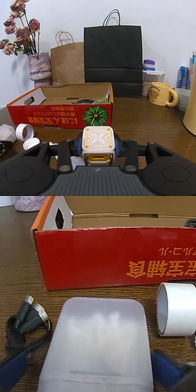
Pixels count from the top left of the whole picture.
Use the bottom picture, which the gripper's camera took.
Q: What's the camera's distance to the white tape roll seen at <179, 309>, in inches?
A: Roughly 6.2in
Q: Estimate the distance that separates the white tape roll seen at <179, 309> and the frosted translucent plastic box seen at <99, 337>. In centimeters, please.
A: Roughly 6.4cm
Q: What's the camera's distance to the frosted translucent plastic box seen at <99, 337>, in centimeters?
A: Roughly 13.4cm
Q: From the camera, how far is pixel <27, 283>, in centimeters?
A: Roughly 25.0cm
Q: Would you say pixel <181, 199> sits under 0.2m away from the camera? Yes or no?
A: No
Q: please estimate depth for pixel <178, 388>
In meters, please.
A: Roughly 0.076m
